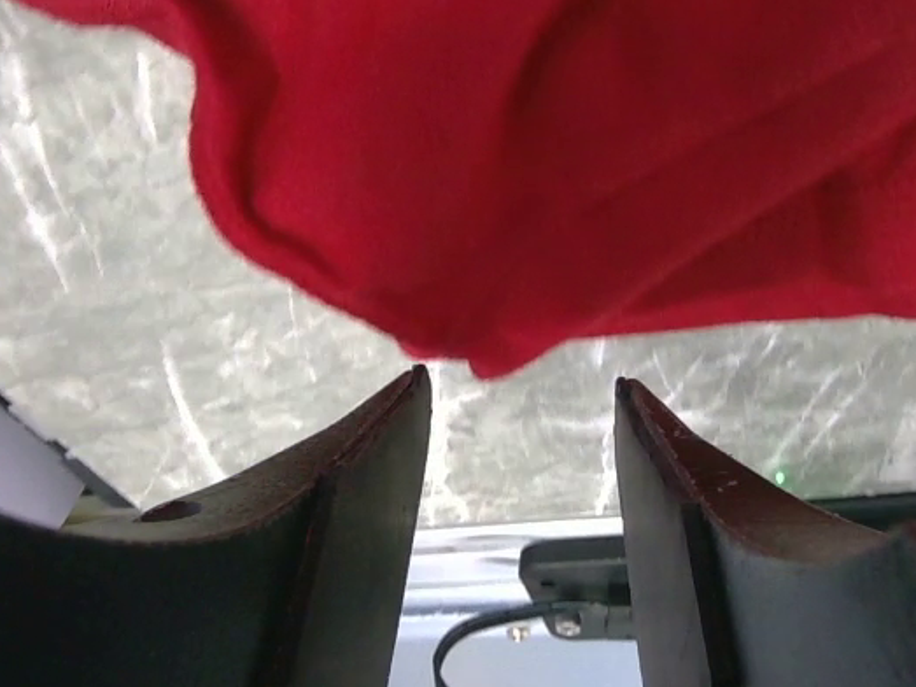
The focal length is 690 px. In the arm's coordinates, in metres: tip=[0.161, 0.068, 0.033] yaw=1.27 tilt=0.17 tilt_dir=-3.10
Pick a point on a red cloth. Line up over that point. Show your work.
Red cloth: at (519, 120)
Going straight down, the gripper lands at: (528, 342)
Gap right in the picture ≈ -0.002 m
Gap up in the picture ≈ 0.053 m
Picture right, in the arm's axes = (cos(yaw), sin(yaw)) = (cos(1.27), sin(1.27)) = (0.296, 0.955)
Picture up, in the arm's axes = (-sin(yaw), cos(yaw)) = (-0.955, 0.296)
Move = gap right × picture right + gap up × picture up = -0.002 × (0.296, 0.955) + 0.053 × (-0.955, 0.296) = (-0.051, 0.014) m
New position = tip + move = (0.161, 0.068) + (-0.051, 0.014) = (0.110, 0.082) m
Distance to move = √((-0.051)² + 0.014²) = 0.053 m
Lined up already (within 0.02 m)? 0.053 ≥ 0.02, so no
